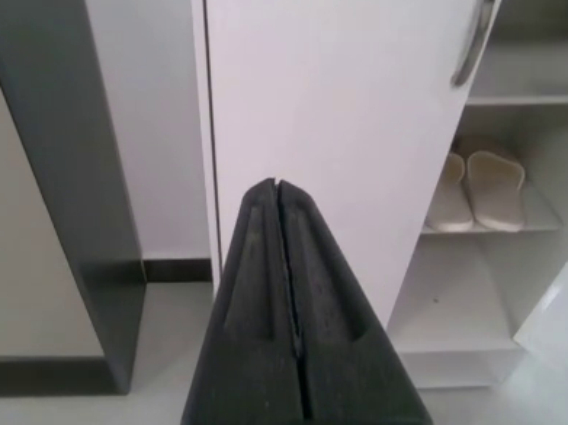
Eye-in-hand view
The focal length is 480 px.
Please determine how far apart the surface at [529, 195] and the pale slippers at [478, 187] are. 8.9 cm.
Depth of the pale slippers at [478, 187] from the viewer? 82.8 cm.
From the camera, how far is the surface at [498, 403]? 98.5 cm.
How far does the camera sit from the surface at [330, 110]? 50.8 cm.
